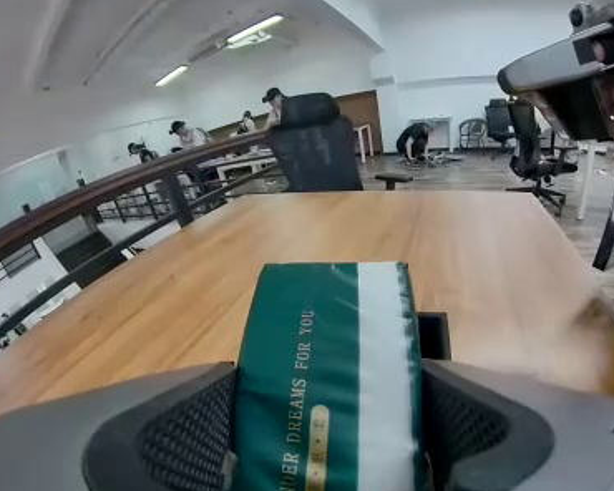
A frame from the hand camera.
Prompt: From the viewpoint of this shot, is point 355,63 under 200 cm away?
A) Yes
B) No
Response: B) No

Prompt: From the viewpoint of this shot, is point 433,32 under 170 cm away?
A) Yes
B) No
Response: B) No

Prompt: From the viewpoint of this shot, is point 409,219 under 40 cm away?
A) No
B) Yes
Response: A) No

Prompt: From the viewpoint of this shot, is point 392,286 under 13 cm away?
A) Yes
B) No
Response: A) Yes

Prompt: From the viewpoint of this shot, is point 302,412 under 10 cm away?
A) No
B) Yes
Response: B) Yes

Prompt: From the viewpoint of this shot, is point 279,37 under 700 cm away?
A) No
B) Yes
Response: B) Yes

